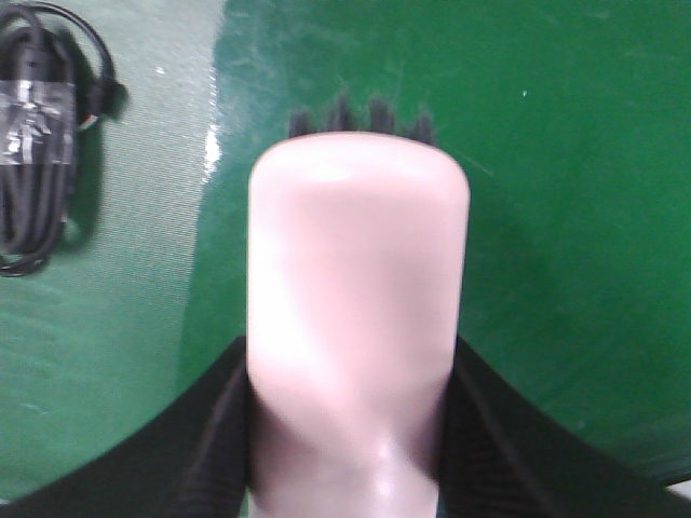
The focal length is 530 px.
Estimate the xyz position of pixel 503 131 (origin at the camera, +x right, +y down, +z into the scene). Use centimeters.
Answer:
(7.4, -5.2, 25.1)

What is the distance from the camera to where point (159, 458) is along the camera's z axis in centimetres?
7.9

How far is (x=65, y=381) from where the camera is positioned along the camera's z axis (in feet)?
0.886

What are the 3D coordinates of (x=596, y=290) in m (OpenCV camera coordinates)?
(0.124, 0.024, 0.266)

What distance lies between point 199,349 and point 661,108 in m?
0.250

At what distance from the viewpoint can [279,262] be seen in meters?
0.098

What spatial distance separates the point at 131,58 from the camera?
0.245 metres

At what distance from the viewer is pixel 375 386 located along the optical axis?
0.304 ft

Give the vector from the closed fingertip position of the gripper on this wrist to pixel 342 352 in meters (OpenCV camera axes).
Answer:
(-0.001, -0.010, -0.023)

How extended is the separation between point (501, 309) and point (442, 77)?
0.116 meters

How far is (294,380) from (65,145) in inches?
7.28

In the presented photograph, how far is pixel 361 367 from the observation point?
0.099 meters

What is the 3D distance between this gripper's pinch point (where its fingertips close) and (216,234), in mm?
157

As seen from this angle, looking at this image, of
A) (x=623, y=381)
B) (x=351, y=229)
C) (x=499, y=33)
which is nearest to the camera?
(x=351, y=229)

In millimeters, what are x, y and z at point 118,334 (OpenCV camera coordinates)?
(-113, 46, 267)

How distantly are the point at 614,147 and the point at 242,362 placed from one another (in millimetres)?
219

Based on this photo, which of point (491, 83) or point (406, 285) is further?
point (491, 83)

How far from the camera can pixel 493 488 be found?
0.064 m

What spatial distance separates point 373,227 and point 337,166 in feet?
0.041

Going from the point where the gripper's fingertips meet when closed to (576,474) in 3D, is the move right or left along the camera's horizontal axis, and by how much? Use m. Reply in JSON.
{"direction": "right", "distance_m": 0.032}

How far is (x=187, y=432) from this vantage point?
0.083 metres

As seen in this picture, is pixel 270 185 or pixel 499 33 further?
pixel 499 33

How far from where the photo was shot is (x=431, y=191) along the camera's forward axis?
9.6 centimetres

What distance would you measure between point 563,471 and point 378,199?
0.050 metres

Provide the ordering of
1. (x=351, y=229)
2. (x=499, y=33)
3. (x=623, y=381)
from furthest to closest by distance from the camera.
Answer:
1. (x=623, y=381)
2. (x=499, y=33)
3. (x=351, y=229)

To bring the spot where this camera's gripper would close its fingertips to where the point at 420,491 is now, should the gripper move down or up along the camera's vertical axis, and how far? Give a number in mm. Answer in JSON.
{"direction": "down", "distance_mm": 19}
